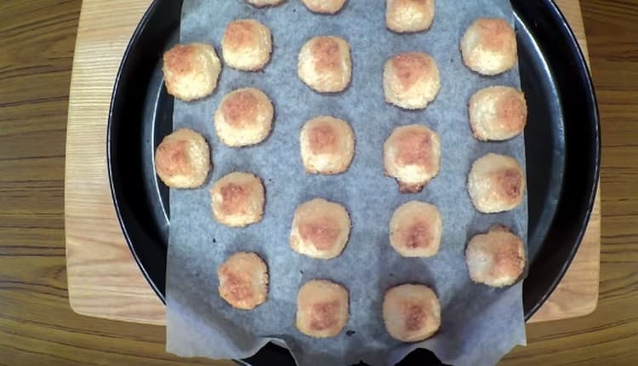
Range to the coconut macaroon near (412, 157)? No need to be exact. Its depth is about 21 in.
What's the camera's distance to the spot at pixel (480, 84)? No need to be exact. It's about 21 in away.
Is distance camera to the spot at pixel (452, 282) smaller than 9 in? no
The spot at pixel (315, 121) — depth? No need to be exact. Roughly 21 in from the viewpoint.
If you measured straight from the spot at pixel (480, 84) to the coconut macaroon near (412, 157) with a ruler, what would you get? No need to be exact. The distance is about 3 in.
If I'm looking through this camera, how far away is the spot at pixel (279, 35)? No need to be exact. Approximately 22 in.
